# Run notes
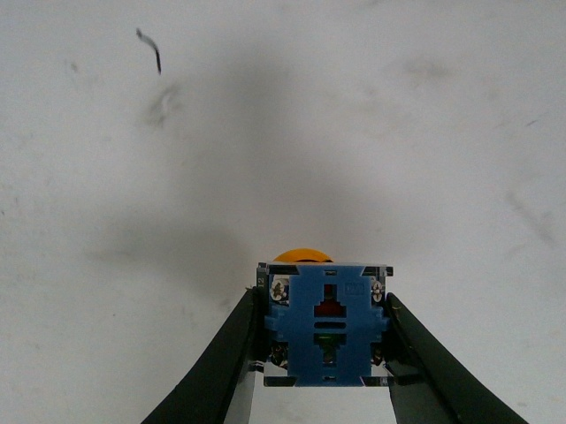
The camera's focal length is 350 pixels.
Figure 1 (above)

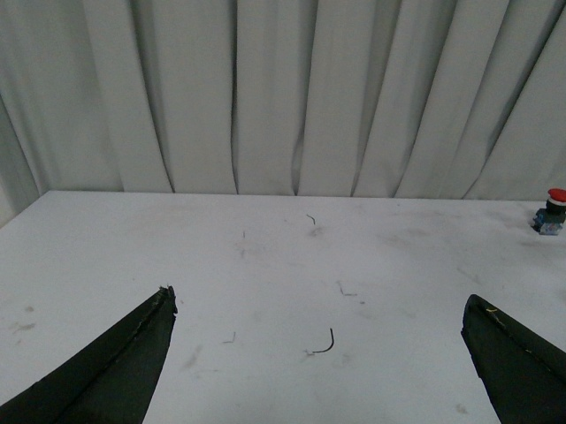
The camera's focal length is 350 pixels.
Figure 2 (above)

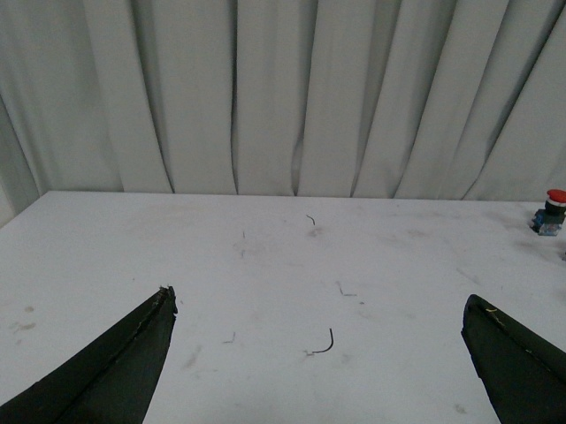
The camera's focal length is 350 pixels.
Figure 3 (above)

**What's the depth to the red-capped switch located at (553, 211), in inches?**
23.3

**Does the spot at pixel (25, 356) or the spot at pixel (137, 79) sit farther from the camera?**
spot at pixel (137, 79)

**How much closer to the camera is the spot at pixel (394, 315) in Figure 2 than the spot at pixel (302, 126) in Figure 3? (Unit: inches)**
6.7

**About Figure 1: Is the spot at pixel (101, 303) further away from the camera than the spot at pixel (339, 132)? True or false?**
False

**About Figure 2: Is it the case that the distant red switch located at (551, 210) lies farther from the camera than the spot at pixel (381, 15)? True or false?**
True

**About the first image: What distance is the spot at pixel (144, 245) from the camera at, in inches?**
7.7

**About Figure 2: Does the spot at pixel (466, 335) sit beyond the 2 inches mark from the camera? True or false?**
True

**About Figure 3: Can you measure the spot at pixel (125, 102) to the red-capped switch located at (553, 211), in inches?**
28.9

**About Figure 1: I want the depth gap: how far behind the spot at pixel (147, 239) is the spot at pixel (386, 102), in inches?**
1.3

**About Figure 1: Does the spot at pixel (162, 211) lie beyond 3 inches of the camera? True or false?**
True

